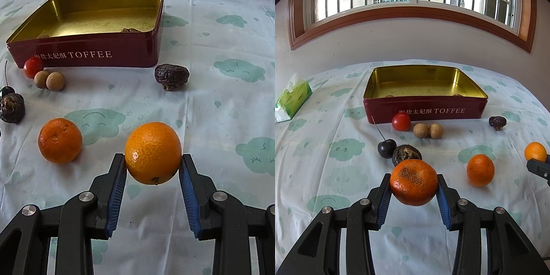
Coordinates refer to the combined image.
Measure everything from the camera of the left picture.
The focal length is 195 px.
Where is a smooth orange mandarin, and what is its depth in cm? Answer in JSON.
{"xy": [153, 151], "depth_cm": 10.4}
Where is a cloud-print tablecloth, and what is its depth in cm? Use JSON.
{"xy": [264, 97], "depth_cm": 20.9}
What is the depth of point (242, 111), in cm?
19.8
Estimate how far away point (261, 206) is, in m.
0.14
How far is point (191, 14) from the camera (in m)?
0.33
